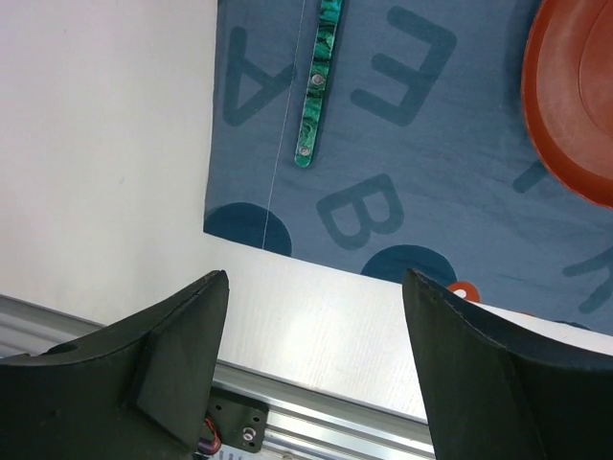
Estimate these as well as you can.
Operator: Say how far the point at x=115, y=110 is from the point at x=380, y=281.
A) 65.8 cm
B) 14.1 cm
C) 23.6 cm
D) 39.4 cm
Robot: C) 23.6 cm
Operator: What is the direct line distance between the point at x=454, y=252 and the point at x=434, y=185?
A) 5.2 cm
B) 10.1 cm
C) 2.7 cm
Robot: A) 5.2 cm
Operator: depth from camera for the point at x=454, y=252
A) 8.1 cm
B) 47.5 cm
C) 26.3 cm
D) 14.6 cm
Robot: C) 26.3 cm
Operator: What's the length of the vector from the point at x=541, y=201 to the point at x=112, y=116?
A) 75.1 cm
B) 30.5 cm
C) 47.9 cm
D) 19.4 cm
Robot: B) 30.5 cm
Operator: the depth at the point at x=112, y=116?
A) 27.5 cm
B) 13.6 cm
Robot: A) 27.5 cm
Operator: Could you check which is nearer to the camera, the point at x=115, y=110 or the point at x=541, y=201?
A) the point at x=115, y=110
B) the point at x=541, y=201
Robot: B) the point at x=541, y=201
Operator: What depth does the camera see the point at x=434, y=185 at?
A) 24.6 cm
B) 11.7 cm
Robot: A) 24.6 cm
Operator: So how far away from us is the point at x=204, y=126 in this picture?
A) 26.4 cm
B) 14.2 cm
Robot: A) 26.4 cm
